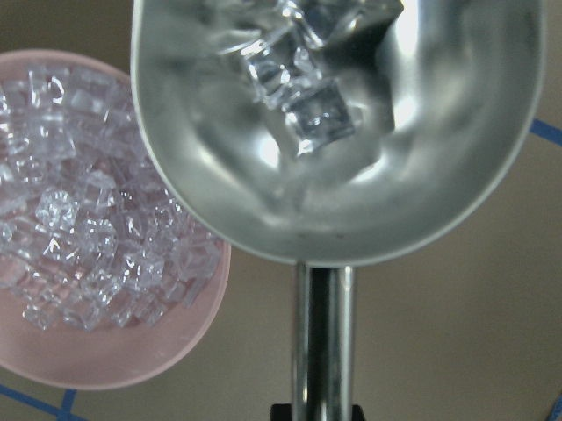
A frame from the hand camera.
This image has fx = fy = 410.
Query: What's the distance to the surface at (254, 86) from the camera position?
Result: 13.7 cm.
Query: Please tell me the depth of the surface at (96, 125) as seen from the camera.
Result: 23.4 cm.
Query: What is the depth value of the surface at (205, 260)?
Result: 27.2 cm.
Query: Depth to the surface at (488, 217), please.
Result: 30.8 cm.
